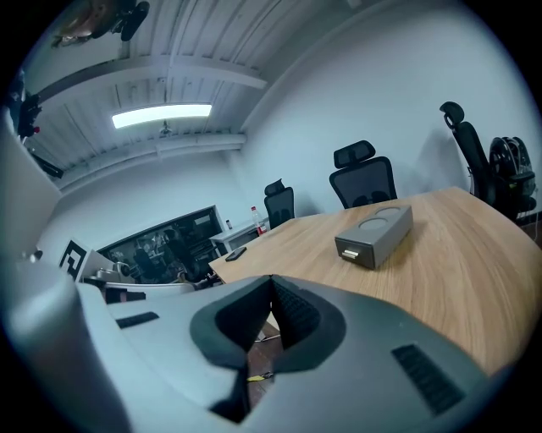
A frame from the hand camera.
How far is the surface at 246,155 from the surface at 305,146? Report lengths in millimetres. Best guess: 1414 mm.
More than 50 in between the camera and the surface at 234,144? yes
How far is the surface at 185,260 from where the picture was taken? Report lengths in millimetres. I'd estimate 1518 mm.
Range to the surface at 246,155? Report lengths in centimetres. Close to 255.9 cm.
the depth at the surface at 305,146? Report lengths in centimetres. Roughly 159.5 cm.
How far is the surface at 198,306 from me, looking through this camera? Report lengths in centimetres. About 5.1 cm from the camera.
